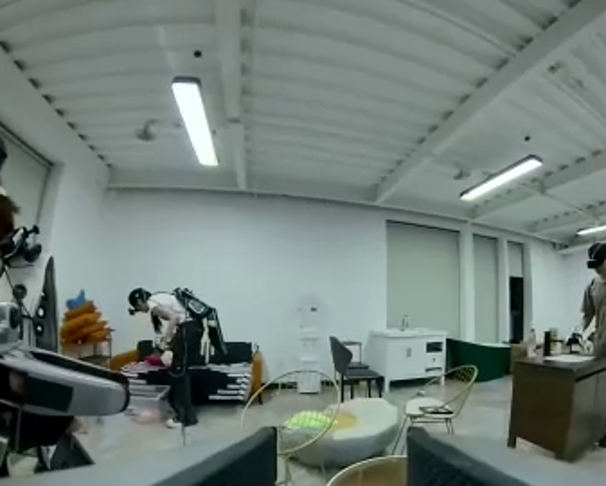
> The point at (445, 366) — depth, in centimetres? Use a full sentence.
Along the camera's viewing axis, the point at (445, 366) is 311.8 cm out.
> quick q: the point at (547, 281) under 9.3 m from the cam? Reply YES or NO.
YES
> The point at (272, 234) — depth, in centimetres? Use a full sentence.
The distance from the camera to the point at (272, 234) is 365.4 cm.
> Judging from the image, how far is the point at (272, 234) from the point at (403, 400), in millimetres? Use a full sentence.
From the point at (272, 234) to the point at (403, 400) it is 2642 mm.
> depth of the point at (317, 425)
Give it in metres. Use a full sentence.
Looking through the camera, the point at (317, 425) is about 1.573 m away.
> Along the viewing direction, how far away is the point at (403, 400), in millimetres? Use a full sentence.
The camera is separated from the point at (403, 400) by 2559 mm.
